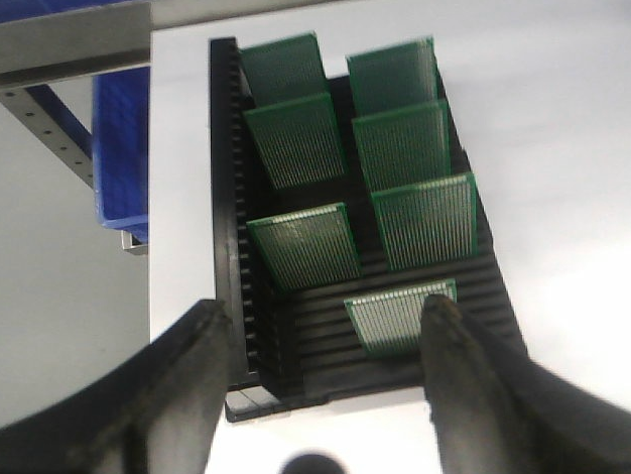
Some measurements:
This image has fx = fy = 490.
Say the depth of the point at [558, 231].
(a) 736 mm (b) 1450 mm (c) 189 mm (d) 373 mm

d

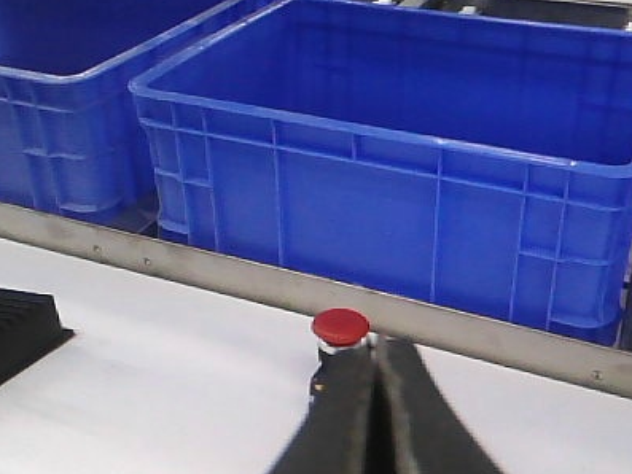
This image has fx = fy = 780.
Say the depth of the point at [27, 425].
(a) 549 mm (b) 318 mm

a

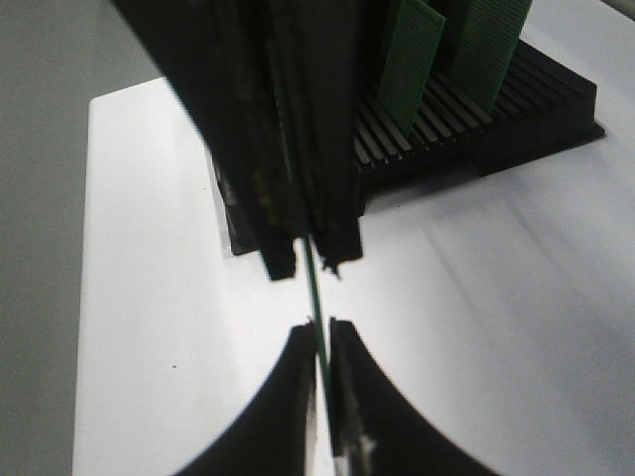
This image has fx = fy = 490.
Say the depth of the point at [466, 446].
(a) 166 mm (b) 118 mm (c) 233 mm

c

